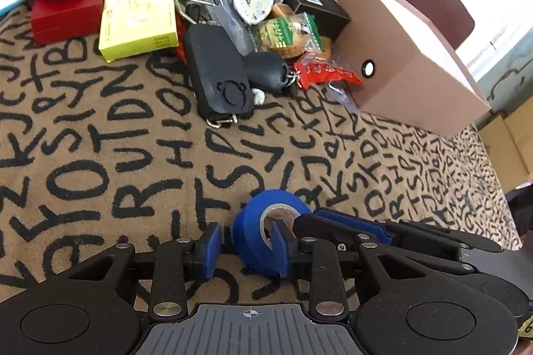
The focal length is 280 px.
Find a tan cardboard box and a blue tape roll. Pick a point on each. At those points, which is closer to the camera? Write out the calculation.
Tan cardboard box: at (421, 85), depth: about 29.9 cm
Blue tape roll: at (275, 204), depth: about 16.7 cm
Comparison: 16.7 < 29.9
Closer to the camera: blue tape roll
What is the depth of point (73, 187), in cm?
14.6
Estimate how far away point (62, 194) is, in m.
0.141
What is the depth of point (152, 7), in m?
0.199
